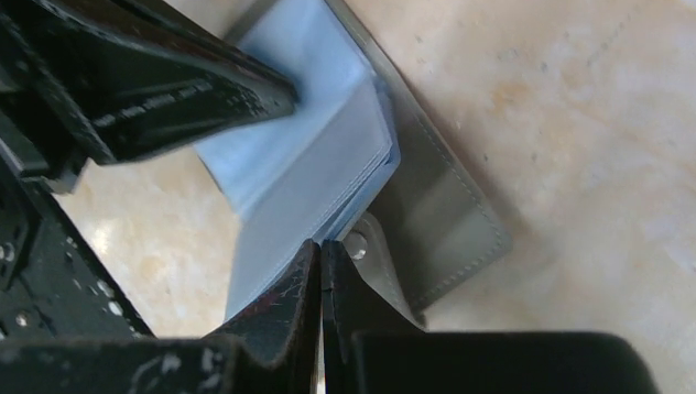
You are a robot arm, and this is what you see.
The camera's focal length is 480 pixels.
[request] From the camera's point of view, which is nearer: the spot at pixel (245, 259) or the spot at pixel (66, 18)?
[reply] Going with the spot at pixel (66, 18).
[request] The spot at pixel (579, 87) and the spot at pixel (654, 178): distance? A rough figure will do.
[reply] 4 centimetres
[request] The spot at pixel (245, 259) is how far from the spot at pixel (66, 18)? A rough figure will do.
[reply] That's roughly 11 centimetres.
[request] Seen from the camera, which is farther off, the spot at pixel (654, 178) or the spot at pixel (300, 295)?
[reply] I think the spot at pixel (654, 178).
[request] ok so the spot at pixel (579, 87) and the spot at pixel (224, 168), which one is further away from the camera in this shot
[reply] The spot at pixel (224, 168).
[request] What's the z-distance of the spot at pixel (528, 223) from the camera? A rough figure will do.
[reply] It's 16 centimetres away.
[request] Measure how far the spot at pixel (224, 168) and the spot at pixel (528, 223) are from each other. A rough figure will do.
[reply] It comes to 14 centimetres.
